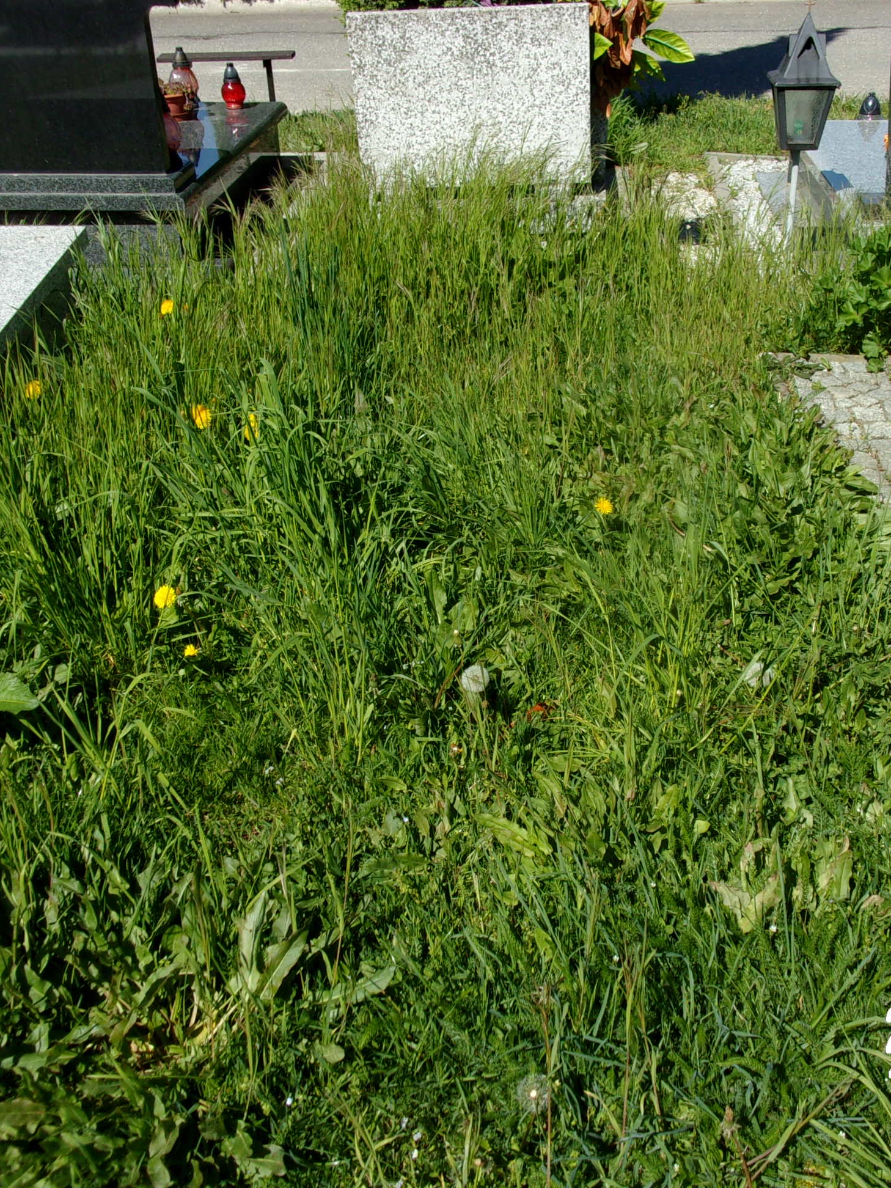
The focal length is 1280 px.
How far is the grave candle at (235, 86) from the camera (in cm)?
609.5
